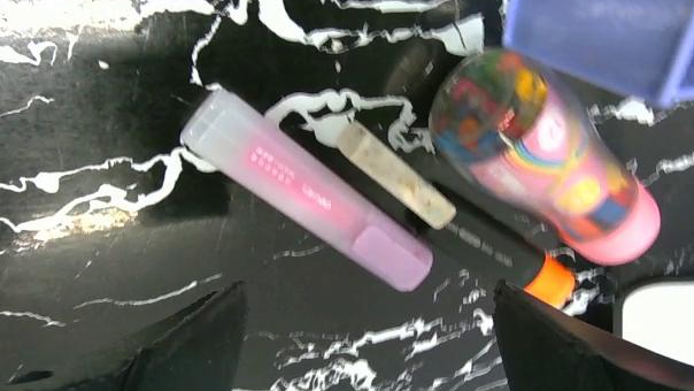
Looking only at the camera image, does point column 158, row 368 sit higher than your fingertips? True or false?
false
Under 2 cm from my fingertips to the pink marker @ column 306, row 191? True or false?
false
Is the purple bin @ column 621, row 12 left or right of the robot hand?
right
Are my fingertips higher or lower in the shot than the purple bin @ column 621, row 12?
lower
